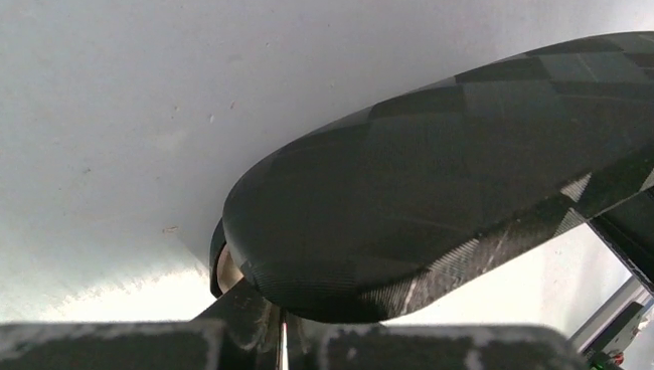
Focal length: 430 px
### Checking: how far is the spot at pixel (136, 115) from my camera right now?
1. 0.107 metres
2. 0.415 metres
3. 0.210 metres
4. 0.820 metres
1

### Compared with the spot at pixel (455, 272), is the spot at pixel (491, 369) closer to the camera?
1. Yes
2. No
1

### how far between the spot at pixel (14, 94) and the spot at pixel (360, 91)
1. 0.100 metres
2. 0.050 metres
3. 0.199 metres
1

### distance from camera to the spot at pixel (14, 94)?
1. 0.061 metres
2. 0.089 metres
2

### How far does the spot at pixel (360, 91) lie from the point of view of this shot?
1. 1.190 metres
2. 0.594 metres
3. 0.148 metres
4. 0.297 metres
3

